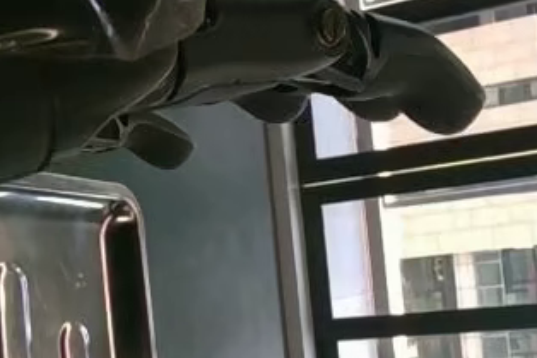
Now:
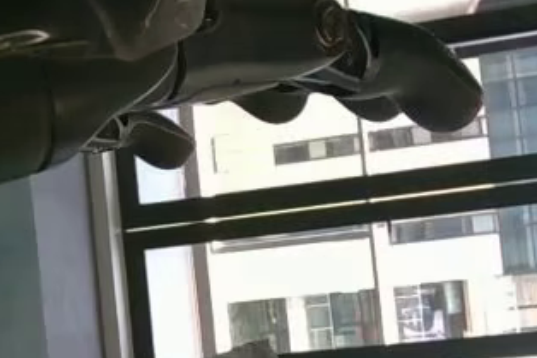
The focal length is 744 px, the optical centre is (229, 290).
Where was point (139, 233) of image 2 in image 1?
[315, 189]
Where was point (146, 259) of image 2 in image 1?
[322, 215]
